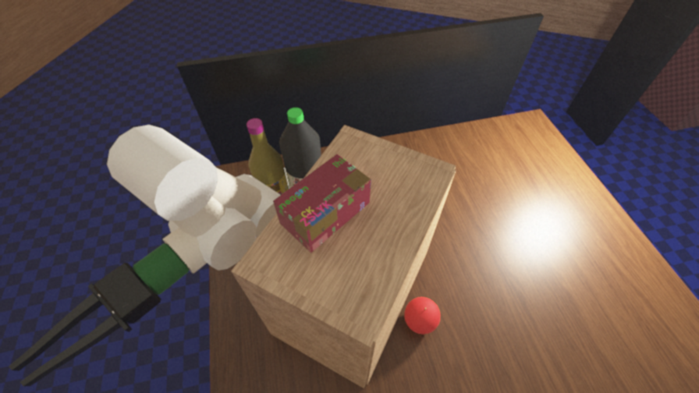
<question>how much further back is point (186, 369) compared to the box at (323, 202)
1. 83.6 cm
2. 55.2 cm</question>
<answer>1</answer>
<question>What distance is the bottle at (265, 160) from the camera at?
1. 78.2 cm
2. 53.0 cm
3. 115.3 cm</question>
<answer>1</answer>
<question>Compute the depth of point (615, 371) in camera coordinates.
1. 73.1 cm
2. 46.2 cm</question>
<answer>1</answer>
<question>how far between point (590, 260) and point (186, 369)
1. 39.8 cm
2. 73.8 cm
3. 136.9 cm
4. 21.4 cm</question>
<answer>3</answer>
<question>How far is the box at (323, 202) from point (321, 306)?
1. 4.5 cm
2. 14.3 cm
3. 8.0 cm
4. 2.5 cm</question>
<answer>2</answer>
